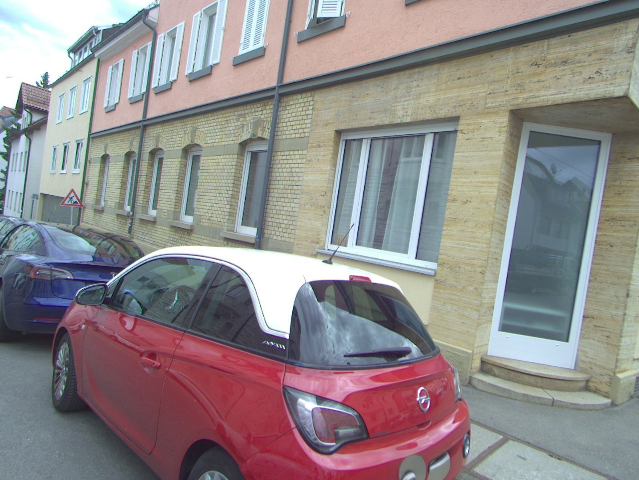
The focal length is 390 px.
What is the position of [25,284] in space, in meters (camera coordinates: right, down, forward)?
(-3.26, 0.47, 4.47)

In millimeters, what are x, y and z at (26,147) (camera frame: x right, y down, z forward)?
(-20901, -6335, 28991)

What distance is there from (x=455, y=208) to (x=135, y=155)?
12419 mm

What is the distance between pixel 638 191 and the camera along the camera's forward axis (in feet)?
14.8

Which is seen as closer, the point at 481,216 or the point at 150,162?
the point at 481,216

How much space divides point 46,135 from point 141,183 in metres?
17.0

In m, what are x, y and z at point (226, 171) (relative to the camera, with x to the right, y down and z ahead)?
(-2.11, -1.49, 9.11)

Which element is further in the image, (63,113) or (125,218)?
(63,113)

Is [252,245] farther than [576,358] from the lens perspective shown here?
Yes

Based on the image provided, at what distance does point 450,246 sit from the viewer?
16.4ft

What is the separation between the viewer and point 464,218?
490 cm

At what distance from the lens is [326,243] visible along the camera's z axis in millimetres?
6784

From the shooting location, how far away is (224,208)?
29.6 feet

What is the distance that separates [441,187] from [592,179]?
1.86 meters

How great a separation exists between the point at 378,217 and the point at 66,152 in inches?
820

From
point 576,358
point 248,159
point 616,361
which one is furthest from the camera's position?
point 248,159

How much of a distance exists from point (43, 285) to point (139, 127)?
33.2 ft

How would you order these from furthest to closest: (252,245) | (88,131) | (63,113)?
(63,113)
(88,131)
(252,245)

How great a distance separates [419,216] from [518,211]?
129 cm

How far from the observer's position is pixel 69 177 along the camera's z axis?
64.7 feet

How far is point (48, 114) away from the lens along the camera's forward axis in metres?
25.0

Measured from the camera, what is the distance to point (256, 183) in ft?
29.9

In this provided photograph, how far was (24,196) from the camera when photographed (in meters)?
27.7
